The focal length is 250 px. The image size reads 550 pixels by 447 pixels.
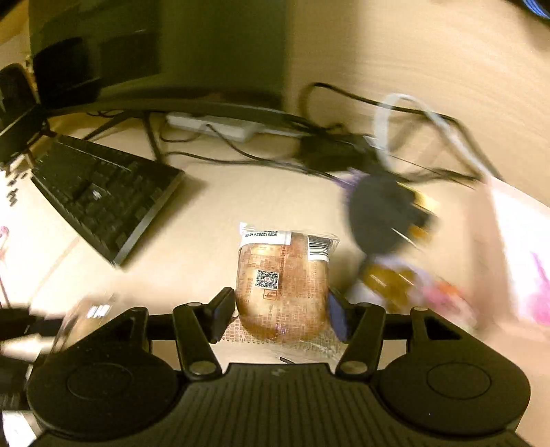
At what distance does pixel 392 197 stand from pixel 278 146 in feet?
0.71

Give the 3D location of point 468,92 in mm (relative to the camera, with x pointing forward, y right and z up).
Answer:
(218, 241, 169)

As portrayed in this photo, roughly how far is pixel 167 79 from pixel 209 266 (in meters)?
0.23

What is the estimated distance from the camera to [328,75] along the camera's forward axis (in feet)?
1.00

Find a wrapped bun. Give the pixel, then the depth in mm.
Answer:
[282, 282], 131 mm

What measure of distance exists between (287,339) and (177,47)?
298 mm

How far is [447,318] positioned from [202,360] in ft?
0.62

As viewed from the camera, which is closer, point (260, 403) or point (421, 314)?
point (260, 403)

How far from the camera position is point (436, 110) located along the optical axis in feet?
0.86

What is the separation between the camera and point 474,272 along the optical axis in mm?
205

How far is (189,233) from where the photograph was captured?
268 mm

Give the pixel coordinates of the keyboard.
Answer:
(103,193)

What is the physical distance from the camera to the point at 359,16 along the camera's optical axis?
0.22 m

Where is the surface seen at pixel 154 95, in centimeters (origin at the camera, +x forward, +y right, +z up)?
(28.0, -16.1, 17.6)

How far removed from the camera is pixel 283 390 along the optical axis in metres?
0.05

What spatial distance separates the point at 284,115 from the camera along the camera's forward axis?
0.23 meters

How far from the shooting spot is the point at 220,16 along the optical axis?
17.9 cm

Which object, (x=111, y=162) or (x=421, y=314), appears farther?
(x=111, y=162)

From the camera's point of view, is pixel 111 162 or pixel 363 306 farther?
pixel 111 162
